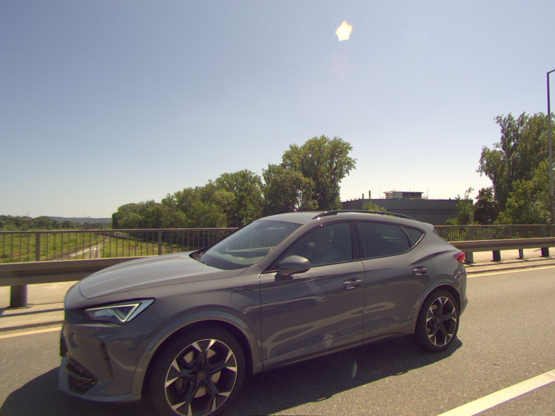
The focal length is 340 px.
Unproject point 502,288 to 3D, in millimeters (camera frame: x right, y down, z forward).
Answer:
(4563, 1570, 6790)

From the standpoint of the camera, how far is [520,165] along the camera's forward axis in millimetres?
73782

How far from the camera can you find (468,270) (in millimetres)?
3995

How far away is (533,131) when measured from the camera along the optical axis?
74.3m

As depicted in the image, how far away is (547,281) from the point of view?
758cm

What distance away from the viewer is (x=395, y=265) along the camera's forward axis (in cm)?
345

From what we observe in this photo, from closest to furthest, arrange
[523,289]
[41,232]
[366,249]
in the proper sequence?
1. [366,249]
2. [523,289]
3. [41,232]

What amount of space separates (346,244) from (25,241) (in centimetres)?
706

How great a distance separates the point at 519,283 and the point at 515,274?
4.92 ft

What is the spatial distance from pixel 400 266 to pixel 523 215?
60889mm

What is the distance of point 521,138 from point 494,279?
84.8 metres

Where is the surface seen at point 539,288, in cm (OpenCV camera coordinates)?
(536, 158, 682)

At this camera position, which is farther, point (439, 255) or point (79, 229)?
point (79, 229)

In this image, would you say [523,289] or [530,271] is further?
[530,271]

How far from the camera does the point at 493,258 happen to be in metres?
10.4

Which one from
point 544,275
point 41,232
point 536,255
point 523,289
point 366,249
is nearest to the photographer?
point 366,249

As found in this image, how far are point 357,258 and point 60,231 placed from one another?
683 cm

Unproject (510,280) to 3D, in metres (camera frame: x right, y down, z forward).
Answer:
(5.31, 1.59, 7.62)

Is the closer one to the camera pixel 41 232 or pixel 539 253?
pixel 41 232

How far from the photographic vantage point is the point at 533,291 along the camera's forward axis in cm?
656

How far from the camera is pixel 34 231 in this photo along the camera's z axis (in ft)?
24.0

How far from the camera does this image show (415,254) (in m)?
3.72

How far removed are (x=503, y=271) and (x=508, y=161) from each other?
271 ft
